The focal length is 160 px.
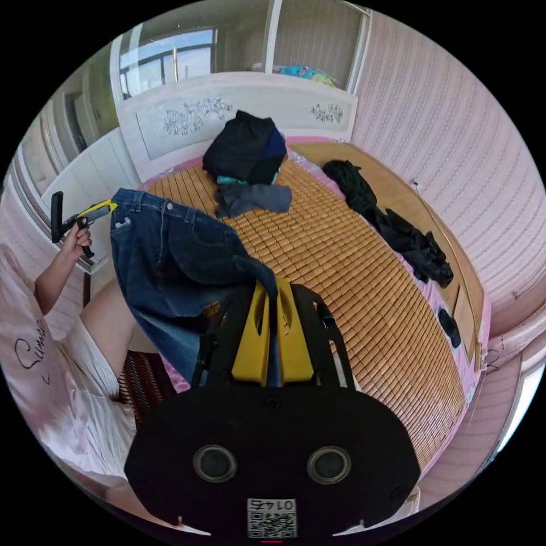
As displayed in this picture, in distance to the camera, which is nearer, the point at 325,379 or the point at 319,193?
the point at 325,379

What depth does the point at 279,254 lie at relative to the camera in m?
0.503

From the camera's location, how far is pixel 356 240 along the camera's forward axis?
0.566 meters

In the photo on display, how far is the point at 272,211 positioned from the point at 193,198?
0.353 meters

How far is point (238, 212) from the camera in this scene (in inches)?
21.63

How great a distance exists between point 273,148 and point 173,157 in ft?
2.096

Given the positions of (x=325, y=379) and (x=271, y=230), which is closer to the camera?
(x=325, y=379)

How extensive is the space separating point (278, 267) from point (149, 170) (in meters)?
0.971

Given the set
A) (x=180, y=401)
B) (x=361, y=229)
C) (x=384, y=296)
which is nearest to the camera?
(x=180, y=401)

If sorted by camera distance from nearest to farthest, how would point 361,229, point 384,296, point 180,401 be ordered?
point 180,401, point 384,296, point 361,229

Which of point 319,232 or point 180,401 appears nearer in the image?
point 180,401

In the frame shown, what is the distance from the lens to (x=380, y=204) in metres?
0.704

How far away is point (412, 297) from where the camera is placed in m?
0.481

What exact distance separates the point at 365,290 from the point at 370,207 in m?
0.432

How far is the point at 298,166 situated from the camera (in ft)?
2.519

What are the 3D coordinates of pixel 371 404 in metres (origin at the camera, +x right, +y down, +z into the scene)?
(0.035, 0.045, 0.040)

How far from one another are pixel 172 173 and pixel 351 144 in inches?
61.84

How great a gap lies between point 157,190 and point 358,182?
1.052 meters

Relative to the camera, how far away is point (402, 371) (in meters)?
0.361

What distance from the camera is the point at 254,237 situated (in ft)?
1.712

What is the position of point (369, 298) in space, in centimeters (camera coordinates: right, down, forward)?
(31.1, 6.8, 46.1)

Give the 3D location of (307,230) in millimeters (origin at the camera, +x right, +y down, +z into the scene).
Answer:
(123, -171, 555)

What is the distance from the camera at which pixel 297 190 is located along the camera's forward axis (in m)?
0.660
